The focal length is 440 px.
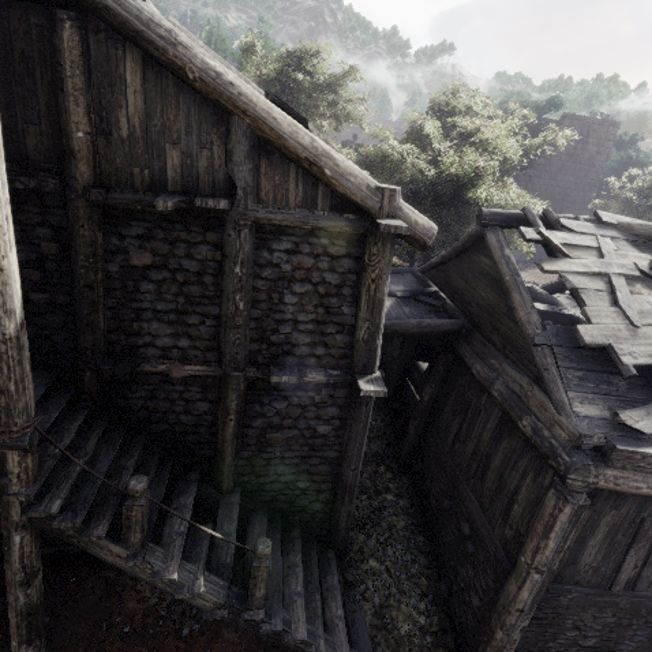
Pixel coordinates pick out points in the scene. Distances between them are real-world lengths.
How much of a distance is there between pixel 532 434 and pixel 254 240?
597 cm

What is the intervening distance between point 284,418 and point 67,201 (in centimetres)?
524

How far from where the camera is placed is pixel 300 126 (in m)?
6.60

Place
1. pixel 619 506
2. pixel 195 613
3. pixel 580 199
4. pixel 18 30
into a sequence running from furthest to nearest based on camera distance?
pixel 580 199
pixel 195 613
pixel 619 506
pixel 18 30

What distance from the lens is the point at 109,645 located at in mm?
8305

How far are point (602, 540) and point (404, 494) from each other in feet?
16.6

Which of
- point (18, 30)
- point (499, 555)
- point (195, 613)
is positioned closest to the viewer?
point (18, 30)

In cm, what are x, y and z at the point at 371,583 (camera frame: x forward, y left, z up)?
(1006, -100, -562)

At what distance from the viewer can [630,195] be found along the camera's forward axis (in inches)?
1001

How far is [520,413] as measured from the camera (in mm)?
8390

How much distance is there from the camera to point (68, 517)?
6159mm

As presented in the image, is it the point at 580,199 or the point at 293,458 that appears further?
the point at 580,199

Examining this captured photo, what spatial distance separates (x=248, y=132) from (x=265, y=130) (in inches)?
10.1

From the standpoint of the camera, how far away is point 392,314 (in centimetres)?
1189

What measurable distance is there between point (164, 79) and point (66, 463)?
19.4 feet

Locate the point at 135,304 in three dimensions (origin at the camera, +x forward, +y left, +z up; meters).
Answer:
(7.36, 3.23, 0.38)

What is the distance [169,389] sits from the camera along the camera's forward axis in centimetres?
802

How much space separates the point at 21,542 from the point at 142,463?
2.11 m

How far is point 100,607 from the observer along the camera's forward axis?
28.8 ft

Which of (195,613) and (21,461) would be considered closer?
(21,461)

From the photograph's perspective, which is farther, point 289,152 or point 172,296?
point 172,296

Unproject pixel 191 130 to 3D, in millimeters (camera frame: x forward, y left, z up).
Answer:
(6397, 2040, 2981)

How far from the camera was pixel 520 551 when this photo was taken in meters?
7.88
